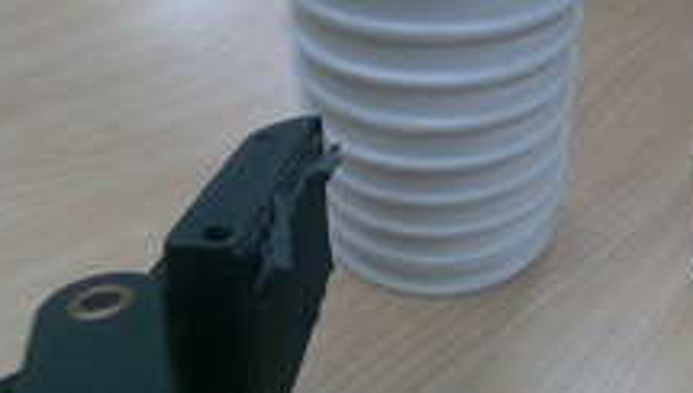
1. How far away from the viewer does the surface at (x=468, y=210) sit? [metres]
0.207 metres
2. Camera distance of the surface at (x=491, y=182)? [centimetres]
20.1 centimetres
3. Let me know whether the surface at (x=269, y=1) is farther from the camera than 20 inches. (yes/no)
No
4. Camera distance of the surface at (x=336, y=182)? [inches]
8.6 inches
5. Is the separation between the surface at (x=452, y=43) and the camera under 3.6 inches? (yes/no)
No
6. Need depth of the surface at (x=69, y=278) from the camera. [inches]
9.9 inches
